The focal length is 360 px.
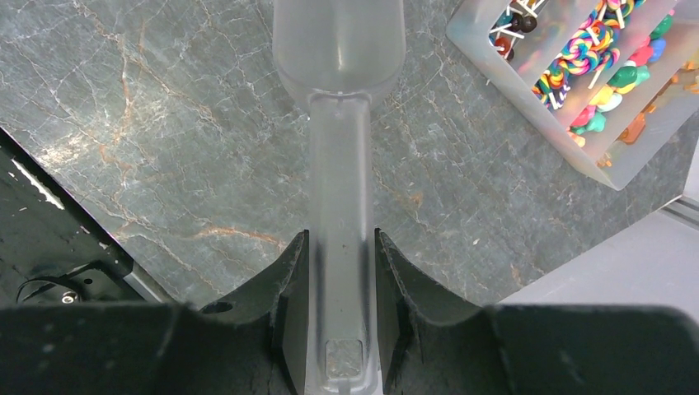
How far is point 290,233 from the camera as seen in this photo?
355mm

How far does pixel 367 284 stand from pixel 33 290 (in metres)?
0.310

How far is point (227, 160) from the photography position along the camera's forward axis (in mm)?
299

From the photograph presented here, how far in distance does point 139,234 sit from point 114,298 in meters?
0.067

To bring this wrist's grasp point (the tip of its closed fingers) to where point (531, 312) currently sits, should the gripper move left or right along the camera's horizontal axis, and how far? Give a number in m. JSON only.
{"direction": "right", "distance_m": 0.019}

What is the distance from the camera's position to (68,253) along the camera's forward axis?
290mm

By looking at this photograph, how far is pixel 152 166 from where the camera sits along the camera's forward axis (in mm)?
281

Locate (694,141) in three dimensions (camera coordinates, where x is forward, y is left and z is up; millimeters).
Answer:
(511, -500, 83)

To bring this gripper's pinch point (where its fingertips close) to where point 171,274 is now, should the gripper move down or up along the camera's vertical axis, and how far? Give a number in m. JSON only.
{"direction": "down", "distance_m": 0.054}

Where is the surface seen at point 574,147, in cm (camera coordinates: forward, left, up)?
(36.2, -23.2, 5.2)

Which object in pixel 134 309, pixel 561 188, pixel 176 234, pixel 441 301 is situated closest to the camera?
pixel 134 309

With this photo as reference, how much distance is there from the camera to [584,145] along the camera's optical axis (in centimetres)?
38.6

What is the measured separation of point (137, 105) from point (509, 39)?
1.025ft

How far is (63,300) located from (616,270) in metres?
0.731

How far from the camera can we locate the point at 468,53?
30.9 centimetres

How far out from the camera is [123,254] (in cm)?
30.9

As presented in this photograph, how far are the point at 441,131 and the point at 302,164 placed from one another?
14.4 centimetres

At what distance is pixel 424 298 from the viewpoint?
0.080 m

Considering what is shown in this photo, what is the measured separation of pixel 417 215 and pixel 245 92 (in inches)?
8.82

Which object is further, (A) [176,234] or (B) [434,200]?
(B) [434,200]

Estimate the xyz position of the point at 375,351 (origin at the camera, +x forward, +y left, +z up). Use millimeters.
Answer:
(127, -10, -55)

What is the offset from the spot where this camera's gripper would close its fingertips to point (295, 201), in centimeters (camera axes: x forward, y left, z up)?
(18.9, 4.8, 1.4)

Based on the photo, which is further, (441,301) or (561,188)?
(561,188)

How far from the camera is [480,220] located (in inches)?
17.31

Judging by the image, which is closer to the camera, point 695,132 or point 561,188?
point 561,188

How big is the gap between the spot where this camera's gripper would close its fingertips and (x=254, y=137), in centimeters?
17.9

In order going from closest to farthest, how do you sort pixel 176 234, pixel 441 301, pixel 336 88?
pixel 441 301
pixel 336 88
pixel 176 234
